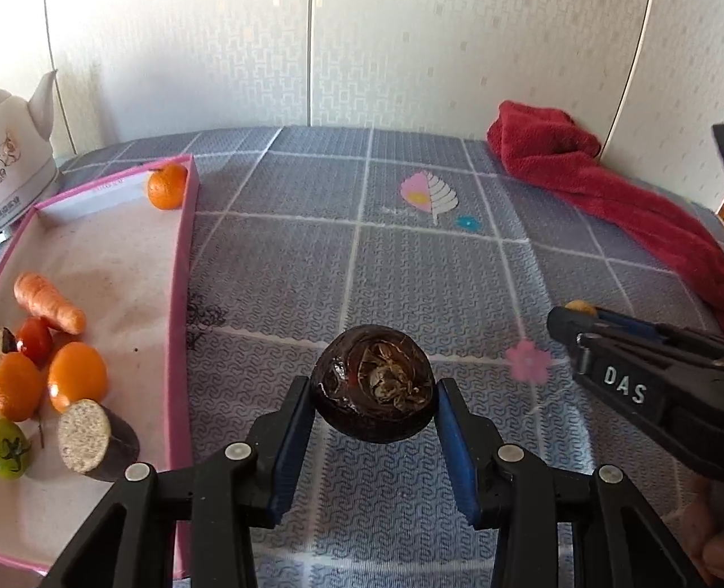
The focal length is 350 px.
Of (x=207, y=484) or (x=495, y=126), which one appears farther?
(x=495, y=126)

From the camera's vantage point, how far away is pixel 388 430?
105 millimetres

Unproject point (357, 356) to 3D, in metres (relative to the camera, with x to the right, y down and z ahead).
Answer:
(-0.001, 0.021, 0.114)

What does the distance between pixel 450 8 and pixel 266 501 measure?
0.41 m

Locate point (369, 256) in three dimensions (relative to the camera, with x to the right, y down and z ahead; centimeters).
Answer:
(0.5, -2.4, 22.1)

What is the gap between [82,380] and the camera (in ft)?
0.40

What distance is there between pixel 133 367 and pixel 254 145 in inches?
10.20

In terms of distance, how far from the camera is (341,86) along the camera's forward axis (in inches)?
13.26

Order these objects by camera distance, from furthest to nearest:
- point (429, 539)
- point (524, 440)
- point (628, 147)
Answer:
point (628, 147) → point (524, 440) → point (429, 539)

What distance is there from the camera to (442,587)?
0.322 ft

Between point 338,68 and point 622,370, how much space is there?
376 millimetres

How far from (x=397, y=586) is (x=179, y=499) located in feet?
0.31

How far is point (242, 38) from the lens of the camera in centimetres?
28.7

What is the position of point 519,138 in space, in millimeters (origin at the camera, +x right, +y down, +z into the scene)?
(144, -143, 273)

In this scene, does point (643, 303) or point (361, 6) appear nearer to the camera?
point (643, 303)

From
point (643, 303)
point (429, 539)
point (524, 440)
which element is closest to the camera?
point (429, 539)

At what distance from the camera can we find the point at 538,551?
4.4 centimetres

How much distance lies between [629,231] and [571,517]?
1.022 feet

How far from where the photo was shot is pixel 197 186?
0.870ft

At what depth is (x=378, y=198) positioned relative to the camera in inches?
10.51

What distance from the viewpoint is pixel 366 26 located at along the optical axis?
0.927 feet

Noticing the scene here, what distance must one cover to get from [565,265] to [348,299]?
0.16 metres

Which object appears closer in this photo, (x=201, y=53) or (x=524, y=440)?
(x=524, y=440)
